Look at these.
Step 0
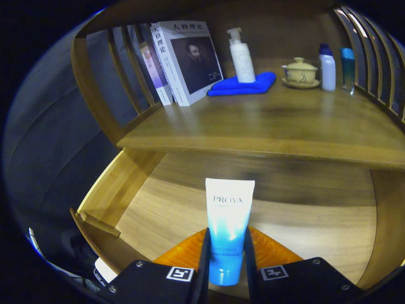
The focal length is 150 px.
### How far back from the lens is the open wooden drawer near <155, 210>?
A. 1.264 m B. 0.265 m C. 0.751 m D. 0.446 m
B

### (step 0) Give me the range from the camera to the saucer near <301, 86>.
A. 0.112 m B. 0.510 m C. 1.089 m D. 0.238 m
D

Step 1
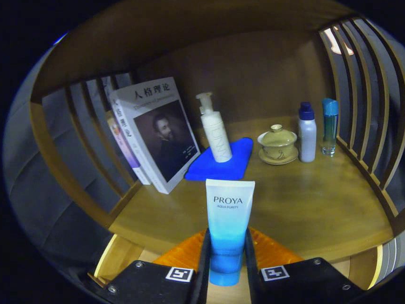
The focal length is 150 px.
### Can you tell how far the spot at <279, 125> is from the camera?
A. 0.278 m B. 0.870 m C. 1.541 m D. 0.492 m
A

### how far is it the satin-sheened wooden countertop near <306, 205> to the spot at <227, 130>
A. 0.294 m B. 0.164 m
A

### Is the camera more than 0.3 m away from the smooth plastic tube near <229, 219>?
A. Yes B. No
B

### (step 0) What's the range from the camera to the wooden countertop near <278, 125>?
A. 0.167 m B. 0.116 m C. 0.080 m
A

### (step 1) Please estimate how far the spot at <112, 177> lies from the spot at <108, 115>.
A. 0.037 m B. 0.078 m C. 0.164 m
C

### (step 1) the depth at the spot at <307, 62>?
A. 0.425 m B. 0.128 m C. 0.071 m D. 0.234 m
D

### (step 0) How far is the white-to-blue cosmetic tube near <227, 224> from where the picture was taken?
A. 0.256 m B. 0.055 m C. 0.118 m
C

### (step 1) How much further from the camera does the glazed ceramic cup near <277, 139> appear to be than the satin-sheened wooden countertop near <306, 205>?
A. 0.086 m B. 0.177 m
A

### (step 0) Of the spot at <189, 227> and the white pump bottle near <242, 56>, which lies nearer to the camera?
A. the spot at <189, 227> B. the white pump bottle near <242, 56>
A

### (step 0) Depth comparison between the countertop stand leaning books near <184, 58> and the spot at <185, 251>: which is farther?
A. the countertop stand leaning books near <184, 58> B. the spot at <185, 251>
A

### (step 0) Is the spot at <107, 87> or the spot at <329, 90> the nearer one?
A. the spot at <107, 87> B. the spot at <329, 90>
B

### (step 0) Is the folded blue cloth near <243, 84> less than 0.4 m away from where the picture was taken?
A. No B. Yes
B

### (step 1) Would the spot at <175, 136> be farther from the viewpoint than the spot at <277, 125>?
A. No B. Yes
B

